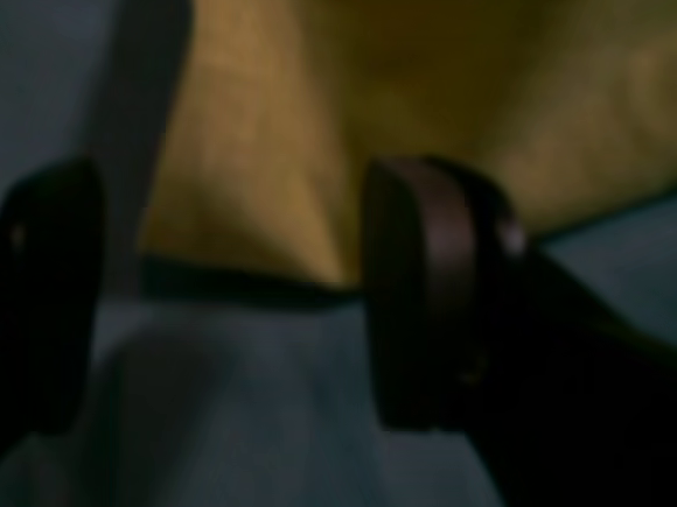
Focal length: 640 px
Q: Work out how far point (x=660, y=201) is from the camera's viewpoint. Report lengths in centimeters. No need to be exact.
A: 15 cm
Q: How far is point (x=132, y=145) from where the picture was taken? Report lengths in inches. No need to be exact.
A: 6 in
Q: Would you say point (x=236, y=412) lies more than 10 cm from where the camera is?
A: Yes
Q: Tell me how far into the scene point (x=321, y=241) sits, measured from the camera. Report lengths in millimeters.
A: 154 mm
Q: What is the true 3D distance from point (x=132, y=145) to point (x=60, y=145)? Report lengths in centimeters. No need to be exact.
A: 2 cm
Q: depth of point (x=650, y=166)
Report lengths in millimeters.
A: 152 mm
